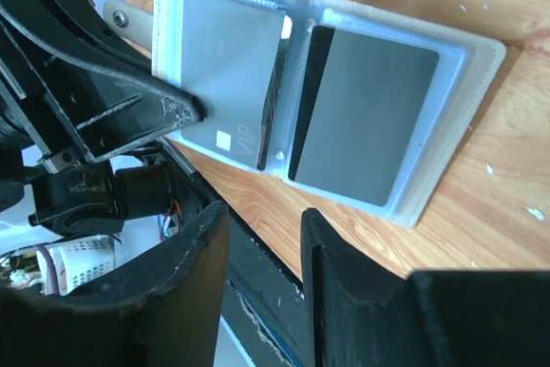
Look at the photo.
Operator: Please tell me the depth of the card holder @ (x=338, y=86) as seen from the camera. Use millimeters.
Robot: 184 millimeters
Operator: Please tell me the depth of the grey card @ (x=232, y=28) as seen from the camera. Use millimeters.
Robot: 185 millimeters
Operator: Please tell me the depth of the beige cover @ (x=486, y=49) as seen from the camera. Use millimeters.
Robot: 166 millimeters
Operator: Does the grey card @ (x=232, y=28) sit on the left-hand side of the gripper in this picture? Yes or no?
Robot: yes
Operator: how far left or right do the fingers have to go to be in line with the beige cover
Use millimeters.
Robot: 91 millimeters right
